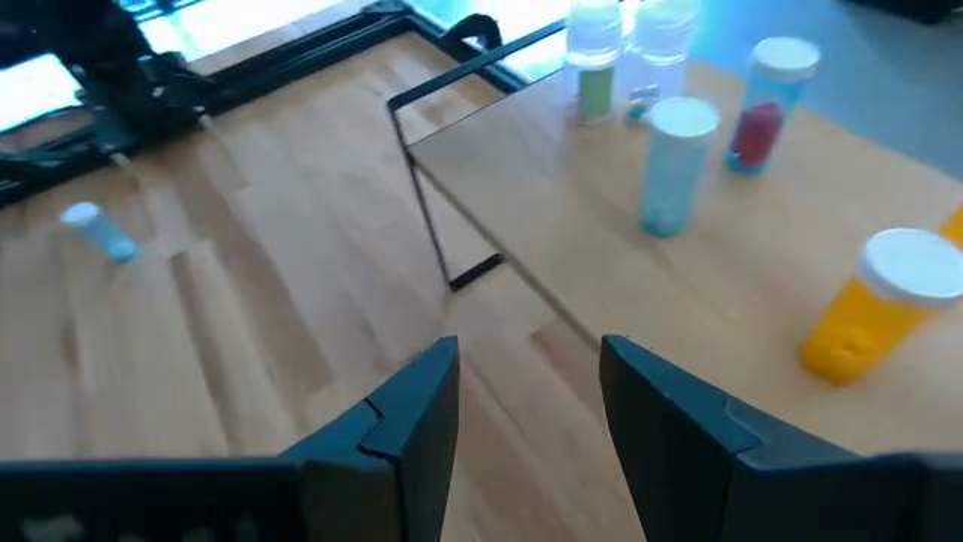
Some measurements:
- For the fingers to point straight at the yellow bottle at <905, 286>, how much horizontal and vertical travel is needed?
[A] 10.8 centimeters to the right and 0.3 centimeters up
[B] 10.8 centimeters to the left and 0.3 centimeters up
- A
- What distance along the pointing axis separates the jaws from the yellow bottle at <905, 286>?
[A] 2.0 centimeters
[B] 5.2 centimeters
[C] 3.3 centimeters
- C
